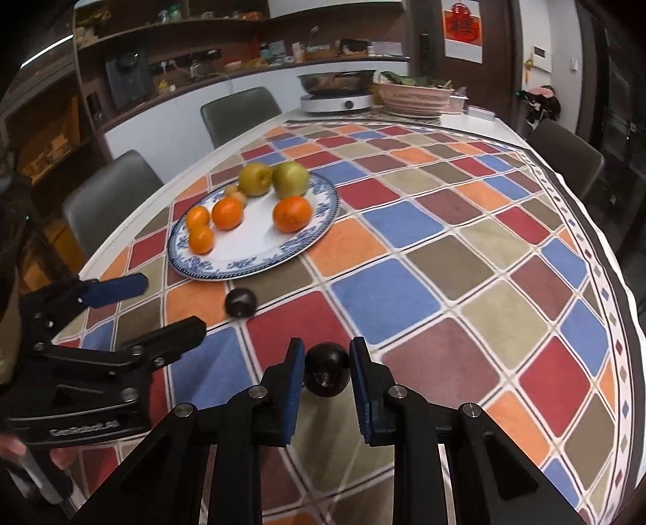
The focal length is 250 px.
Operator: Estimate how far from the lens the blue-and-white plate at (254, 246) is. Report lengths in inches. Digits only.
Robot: 9.9
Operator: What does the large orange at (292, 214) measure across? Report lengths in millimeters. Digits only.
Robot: 41
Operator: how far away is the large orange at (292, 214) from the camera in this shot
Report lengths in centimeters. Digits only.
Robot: 23.8
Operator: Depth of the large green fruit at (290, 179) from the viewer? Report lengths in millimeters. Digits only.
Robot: 279
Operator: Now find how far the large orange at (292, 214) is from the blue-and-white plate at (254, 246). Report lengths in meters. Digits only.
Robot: 0.054
